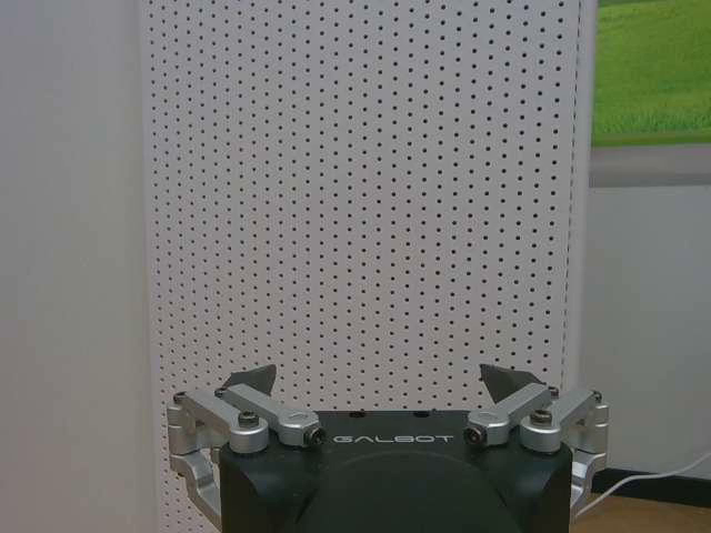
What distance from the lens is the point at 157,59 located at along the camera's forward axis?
54.5 cm

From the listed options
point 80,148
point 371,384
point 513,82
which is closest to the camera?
point 513,82

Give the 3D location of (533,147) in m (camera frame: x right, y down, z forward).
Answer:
(0.185, -0.135, 0.461)

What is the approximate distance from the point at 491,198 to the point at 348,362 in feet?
0.82

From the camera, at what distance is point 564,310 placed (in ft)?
1.54

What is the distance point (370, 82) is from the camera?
1.605 ft

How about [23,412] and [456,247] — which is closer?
[456,247]

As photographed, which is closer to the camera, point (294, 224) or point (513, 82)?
point (513, 82)

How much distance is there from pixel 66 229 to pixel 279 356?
38.8 centimetres

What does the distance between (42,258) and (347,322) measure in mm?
492

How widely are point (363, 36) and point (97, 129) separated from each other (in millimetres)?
402

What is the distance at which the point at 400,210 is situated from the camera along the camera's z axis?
19.47 inches

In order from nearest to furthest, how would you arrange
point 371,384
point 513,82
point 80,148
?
point 513,82
point 371,384
point 80,148

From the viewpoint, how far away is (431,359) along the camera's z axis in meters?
0.50

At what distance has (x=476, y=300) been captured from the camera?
486 mm

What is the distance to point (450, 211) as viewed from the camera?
484 millimetres

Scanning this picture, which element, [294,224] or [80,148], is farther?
[80,148]

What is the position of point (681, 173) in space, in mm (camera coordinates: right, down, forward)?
(669, -209, 900)

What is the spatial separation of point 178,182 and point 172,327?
188 millimetres

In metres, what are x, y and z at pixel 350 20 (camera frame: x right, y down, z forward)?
(-0.010, -0.286, 0.488)

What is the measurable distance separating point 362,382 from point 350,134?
29.1cm

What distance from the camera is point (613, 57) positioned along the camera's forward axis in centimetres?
90.7

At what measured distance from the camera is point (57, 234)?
64.5cm
